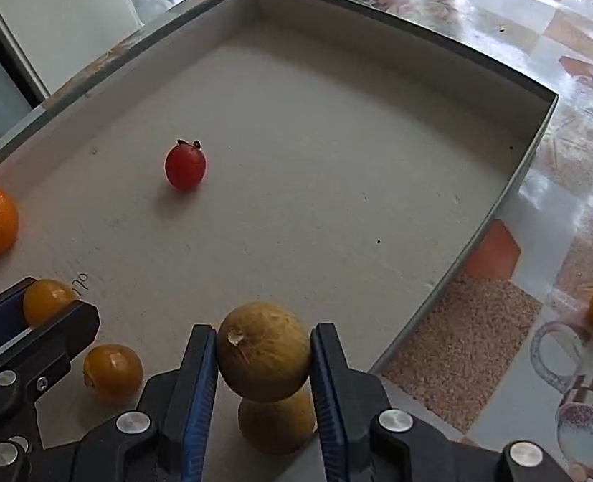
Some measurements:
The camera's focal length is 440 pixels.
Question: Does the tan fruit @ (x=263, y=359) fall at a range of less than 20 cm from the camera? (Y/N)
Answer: Y

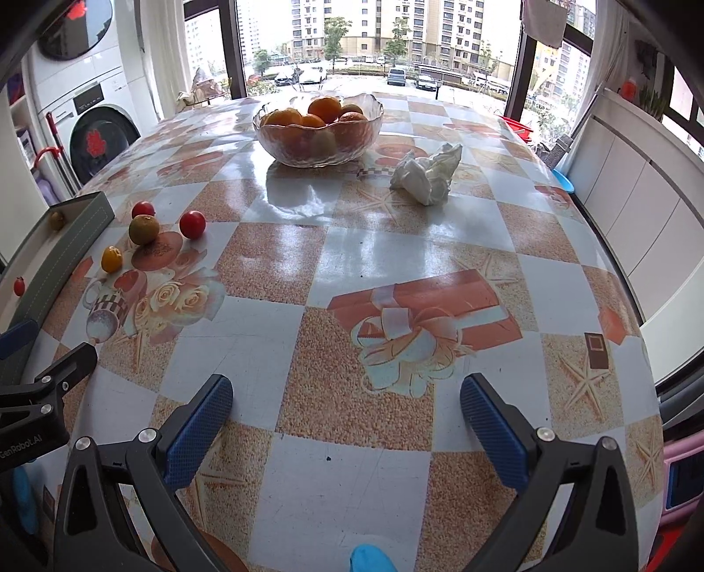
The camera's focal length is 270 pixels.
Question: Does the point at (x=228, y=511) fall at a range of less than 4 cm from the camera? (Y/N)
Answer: N

